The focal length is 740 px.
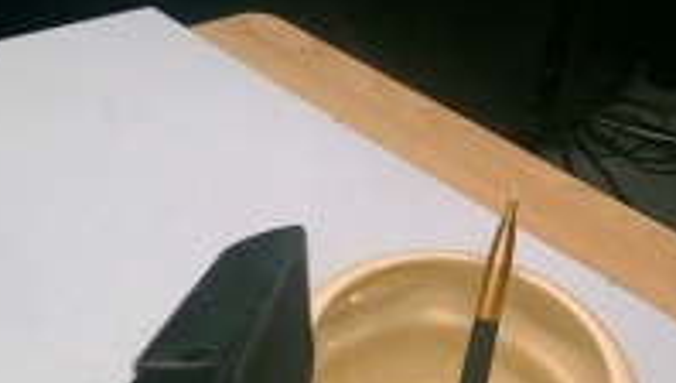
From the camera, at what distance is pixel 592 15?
1.53m

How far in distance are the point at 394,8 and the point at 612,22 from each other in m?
0.52

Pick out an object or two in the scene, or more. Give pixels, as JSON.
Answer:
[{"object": "dark pencil", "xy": [476, 350]}]

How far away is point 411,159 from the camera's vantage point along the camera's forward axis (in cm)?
47.7

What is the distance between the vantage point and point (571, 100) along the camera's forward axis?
66.82 inches

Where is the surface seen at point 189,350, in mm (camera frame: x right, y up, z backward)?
(-13, -15, -71)

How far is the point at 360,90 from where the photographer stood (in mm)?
548

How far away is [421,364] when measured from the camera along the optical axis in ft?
0.80

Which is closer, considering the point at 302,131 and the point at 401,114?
the point at 302,131

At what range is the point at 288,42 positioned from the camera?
59.8 centimetres

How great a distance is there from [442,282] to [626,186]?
5.291ft

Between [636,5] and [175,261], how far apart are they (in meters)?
1.68

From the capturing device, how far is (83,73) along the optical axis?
1.621 ft

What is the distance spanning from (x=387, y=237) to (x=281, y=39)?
0.27 m

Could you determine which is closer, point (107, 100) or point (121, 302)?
point (121, 302)

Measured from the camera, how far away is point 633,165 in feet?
5.82

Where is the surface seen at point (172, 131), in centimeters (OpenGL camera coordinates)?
(-9.3, 3.4, -44.8)

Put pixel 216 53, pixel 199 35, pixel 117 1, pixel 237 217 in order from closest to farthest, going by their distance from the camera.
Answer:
pixel 237 217 → pixel 216 53 → pixel 199 35 → pixel 117 1
